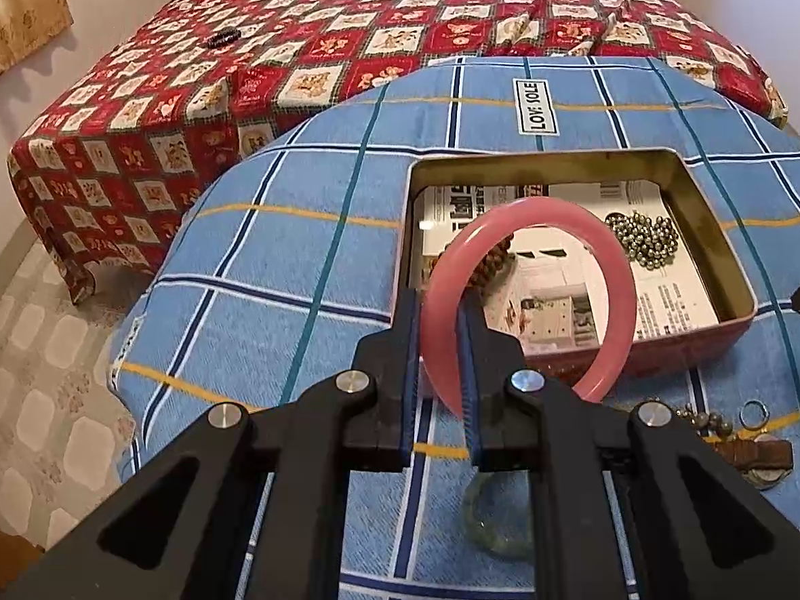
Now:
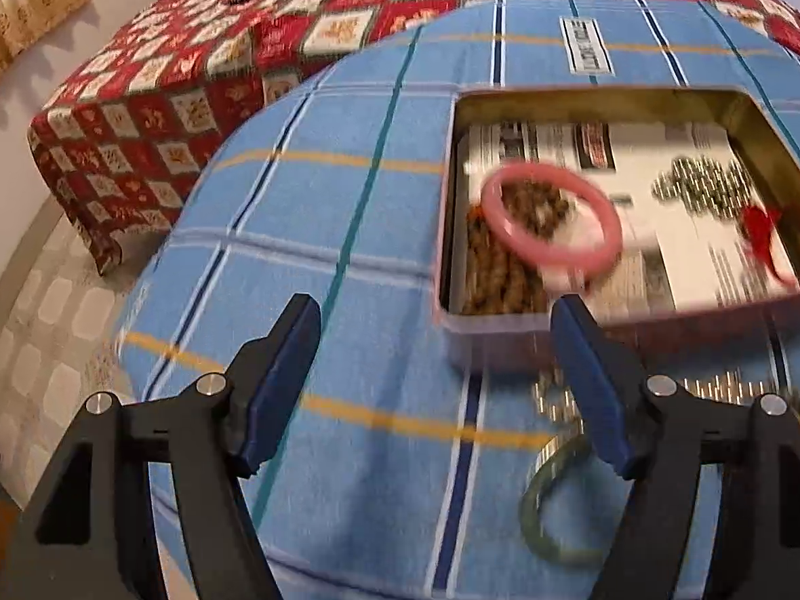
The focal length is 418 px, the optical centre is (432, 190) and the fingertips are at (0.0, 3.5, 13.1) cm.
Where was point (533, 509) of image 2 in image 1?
[474, 508]
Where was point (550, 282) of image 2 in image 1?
[490, 323]
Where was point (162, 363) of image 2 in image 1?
[160, 389]
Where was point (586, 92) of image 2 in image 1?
[528, 157]
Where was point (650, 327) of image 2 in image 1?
[567, 360]
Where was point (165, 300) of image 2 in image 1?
[158, 333]
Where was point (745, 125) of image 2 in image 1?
[675, 180]
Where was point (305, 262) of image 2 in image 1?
[282, 304]
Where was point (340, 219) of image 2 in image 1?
[311, 268]
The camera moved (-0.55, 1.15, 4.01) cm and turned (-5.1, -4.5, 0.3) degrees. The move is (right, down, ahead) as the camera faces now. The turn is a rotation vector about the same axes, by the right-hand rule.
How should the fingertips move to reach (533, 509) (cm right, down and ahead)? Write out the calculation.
Same point in image 1: (474, 508)
Lens distortion: too large to triangulate
Estimated depth ~ 12.6 cm
Right of the camera ~ 4.0 cm
Down from the camera ~ 12.6 cm
From the fingertips = (right, down, depth) - fingertips = (4.0, 12.6, 12.6) - (0.0, 3.5, 13.1) = (4.0, 9.1, -0.5) cm
Between the fingers? no
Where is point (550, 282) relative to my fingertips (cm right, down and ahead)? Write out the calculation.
Same point in image 1: (490, 323)
Lens distortion: too large to triangulate
Estimated depth ~ 19.1 cm
Right of the camera ~ 5.6 cm
Down from the camera ~ 4.4 cm
From the fingertips = (right, down, depth) - fingertips = (5.6, 4.4, 19.1) - (0.0, 3.5, 13.1) = (5.6, 0.9, 6.0) cm
Between the fingers? no
